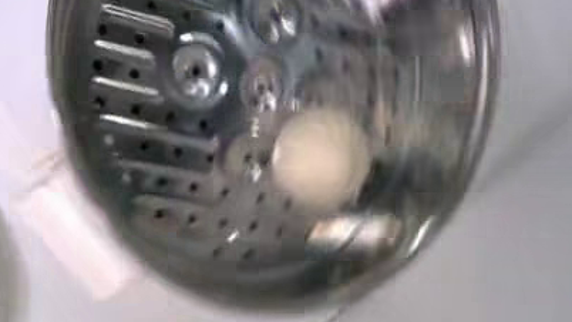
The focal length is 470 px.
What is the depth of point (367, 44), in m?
0.365
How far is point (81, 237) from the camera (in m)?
0.274
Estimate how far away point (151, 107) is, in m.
0.326
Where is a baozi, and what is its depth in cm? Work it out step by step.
Pixel: (320, 156)
Edge pixels: (293, 198), (349, 119)
Size in the image = √((349 − 293)² + (198 − 119)²) = 97 px
Physical size ≈ 6.8 cm
Distance = focal length × physical size / size in the image = 470 × 6.8 / 97 = 32.9 cm
